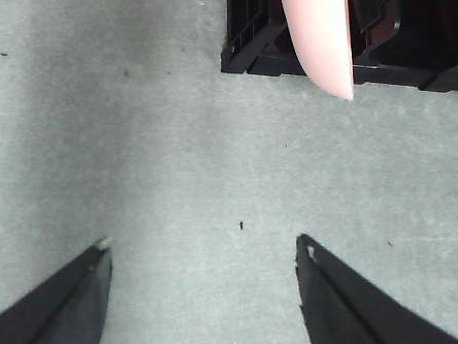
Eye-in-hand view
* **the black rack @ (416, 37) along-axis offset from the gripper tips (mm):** 249
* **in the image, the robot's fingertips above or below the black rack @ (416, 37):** below
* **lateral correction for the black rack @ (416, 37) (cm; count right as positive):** 15.6
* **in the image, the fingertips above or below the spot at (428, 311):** above
